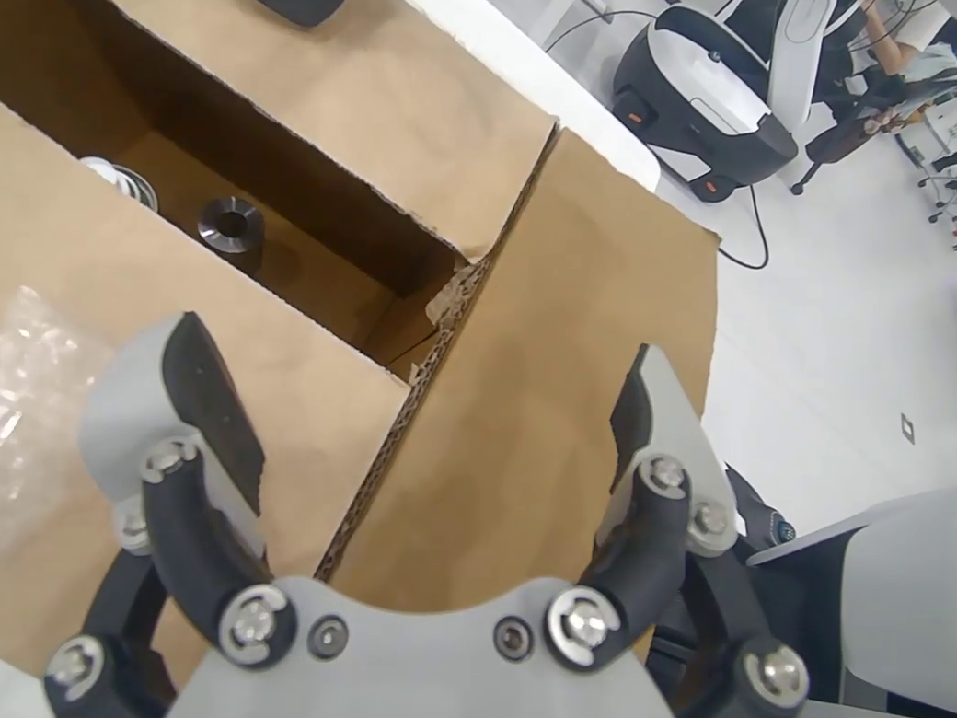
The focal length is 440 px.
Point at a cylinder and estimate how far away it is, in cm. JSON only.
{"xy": [229, 225], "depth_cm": 26.7}
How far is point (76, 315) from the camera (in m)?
0.128
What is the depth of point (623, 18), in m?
1.962
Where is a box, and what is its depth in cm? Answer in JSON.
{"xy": [442, 464], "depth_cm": 15.5}
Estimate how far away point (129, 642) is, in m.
0.069
